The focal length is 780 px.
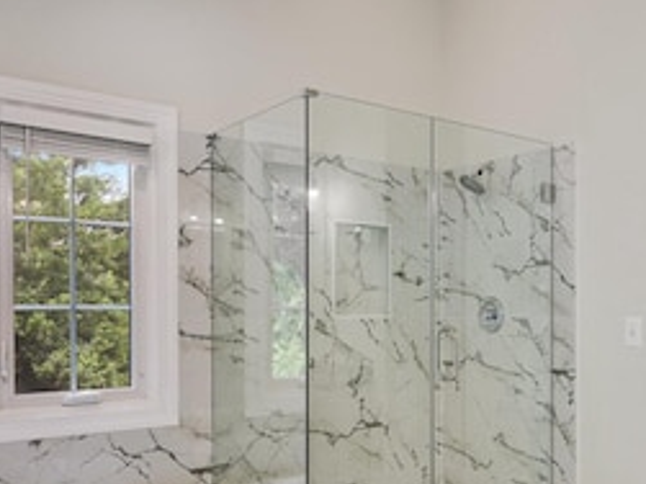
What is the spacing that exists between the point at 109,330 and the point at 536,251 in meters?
1.82

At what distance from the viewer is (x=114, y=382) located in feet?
10.5

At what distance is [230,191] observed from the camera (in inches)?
131

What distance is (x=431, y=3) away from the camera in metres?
4.02

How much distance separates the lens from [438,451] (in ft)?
11.0

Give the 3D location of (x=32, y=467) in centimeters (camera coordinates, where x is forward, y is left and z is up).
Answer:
(294, 100, -81)

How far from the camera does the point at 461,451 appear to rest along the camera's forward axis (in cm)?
340

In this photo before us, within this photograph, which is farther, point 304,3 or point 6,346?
point 304,3

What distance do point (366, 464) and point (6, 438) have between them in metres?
1.30

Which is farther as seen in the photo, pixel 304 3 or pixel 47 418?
pixel 304 3

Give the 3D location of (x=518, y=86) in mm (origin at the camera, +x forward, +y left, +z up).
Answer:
(3584, -920, 722)

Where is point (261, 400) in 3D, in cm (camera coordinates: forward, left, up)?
(312, 23, -63)

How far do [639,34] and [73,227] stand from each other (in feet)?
7.59

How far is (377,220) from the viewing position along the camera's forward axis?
3.28m

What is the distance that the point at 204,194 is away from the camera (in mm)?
3358

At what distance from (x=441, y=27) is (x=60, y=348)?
2.37 m

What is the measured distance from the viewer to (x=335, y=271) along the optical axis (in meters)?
3.14

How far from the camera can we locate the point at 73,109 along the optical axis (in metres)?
3.14

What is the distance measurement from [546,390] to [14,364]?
83.5 inches

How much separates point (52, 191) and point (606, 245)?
7.13ft
